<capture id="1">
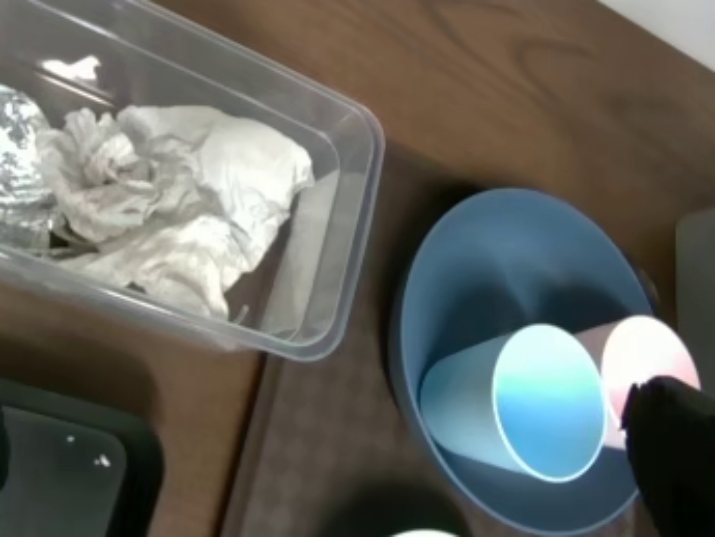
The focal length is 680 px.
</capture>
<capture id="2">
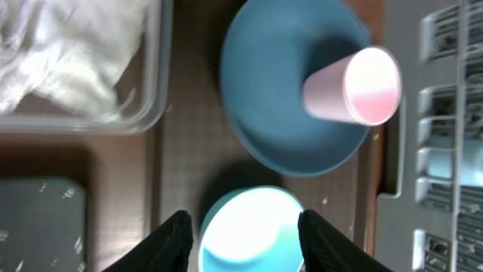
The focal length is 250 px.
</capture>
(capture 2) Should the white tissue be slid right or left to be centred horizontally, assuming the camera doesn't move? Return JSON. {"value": "right"}
